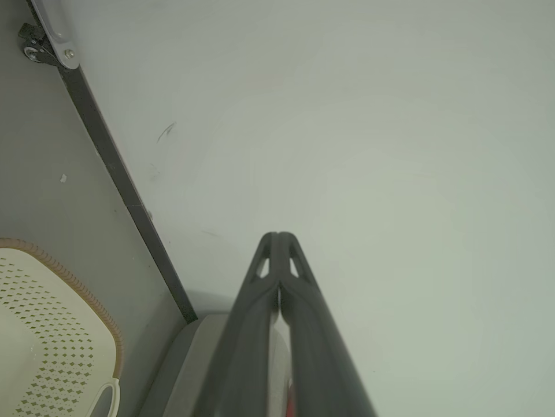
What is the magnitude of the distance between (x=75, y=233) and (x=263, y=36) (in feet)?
1.722

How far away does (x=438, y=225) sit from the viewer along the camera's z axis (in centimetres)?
61.9

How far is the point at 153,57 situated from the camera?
491 millimetres

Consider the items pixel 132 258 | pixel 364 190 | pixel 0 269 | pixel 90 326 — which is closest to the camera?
pixel 0 269

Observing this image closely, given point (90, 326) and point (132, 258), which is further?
point (132, 258)

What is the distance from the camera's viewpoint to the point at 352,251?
701 mm

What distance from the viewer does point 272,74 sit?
488 mm

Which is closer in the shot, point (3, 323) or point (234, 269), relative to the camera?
point (3, 323)

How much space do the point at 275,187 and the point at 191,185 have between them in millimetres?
192

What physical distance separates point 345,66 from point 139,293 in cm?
71.6

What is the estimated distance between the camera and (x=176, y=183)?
2.131ft

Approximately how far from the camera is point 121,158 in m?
0.624

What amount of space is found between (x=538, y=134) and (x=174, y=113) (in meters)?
0.681

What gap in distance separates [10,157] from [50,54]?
7.84 inches

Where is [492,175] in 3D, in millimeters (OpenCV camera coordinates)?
(428, -65, 543)

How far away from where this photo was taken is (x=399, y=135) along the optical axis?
1.718 ft

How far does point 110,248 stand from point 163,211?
0.144 m

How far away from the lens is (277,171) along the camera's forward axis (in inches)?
23.63

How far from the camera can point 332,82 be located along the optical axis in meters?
0.483

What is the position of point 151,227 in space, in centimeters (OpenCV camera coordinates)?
(-32.5, 4.9, 73.6)

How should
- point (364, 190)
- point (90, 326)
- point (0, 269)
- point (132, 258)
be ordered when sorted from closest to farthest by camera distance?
1. point (0, 269)
2. point (90, 326)
3. point (364, 190)
4. point (132, 258)

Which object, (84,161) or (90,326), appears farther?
(84,161)

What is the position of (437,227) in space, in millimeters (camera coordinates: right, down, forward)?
(358, 44, 620)
